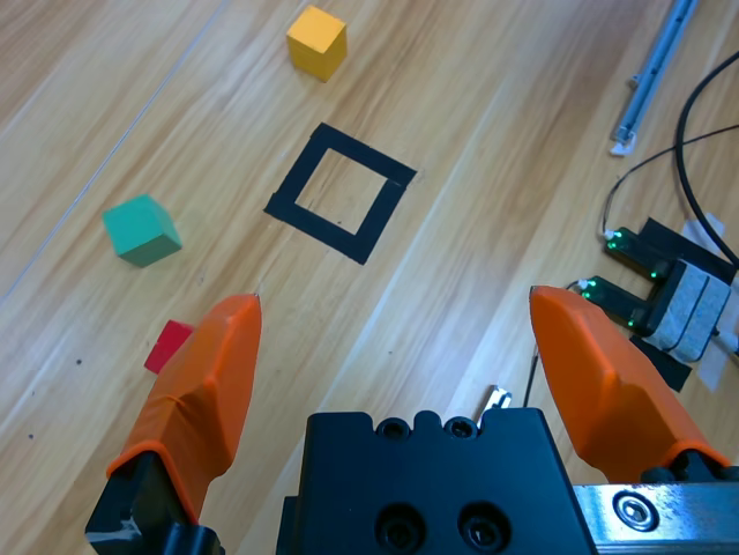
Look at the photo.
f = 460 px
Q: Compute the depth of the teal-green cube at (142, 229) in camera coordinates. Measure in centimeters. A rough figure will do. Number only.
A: 36
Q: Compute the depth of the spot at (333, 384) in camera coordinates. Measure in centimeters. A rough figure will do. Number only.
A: 37
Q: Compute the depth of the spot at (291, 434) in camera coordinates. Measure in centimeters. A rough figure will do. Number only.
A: 37
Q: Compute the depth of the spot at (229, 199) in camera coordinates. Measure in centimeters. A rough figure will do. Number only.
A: 41
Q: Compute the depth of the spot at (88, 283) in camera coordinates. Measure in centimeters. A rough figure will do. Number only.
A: 39
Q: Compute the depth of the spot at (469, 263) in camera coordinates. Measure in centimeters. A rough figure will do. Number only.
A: 40
